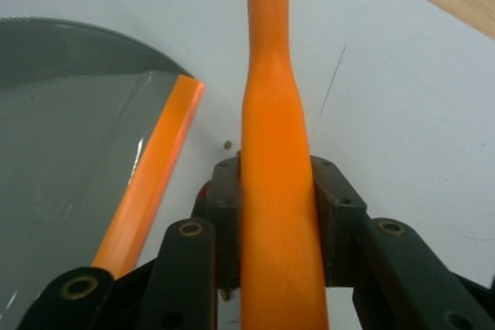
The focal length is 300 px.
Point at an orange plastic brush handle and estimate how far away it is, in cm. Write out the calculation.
Location: (275, 138)
Edge pixels: (241, 165), (311, 165)
Size in the image = 311 - 241 = 70 px
Real size ≈ 2.2 cm
Distance = focal length * real size / size in the image = 300 * 2.2 / 70 = 9.4 cm
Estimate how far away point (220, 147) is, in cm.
17.3
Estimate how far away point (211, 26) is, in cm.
21.9
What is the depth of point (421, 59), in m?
0.218
